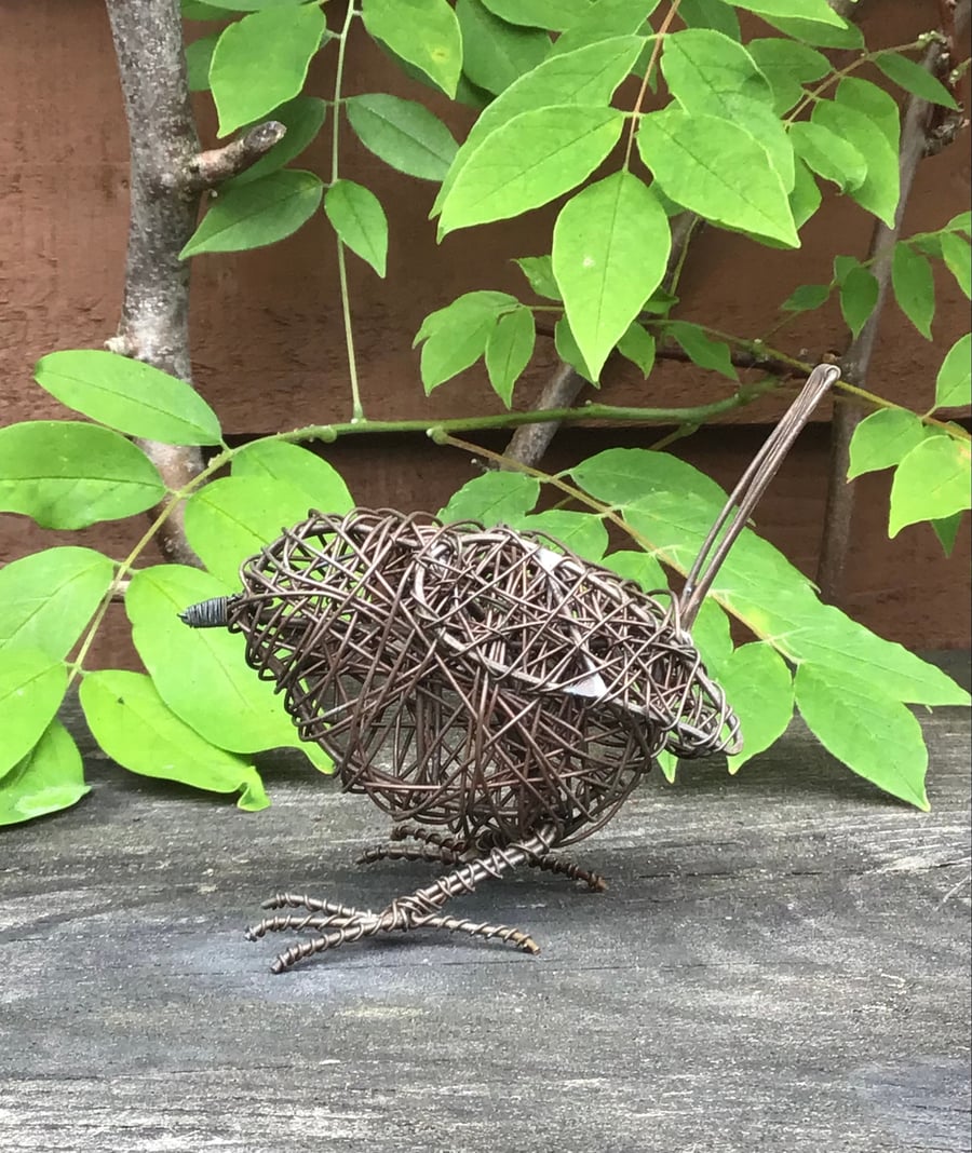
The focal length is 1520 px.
(1) The wire bird sculpture @ column 480, row 688 — real length?
Solution: 0.132 m
(2) width of the bird's upright tail @ column 751, row 491?
Solution: 0.006 m
(3) how big is the bird's upright tail @ column 751, row 491 lengthwise
Solution: 0.066 m
(4) How long is the green leaf @ column 551, row 91 in actual size?
Solution: 0.059 m
(5) Give me the range from the camera to the wire bird sculpture @ column 480, row 688.
Solution: 0.307 m
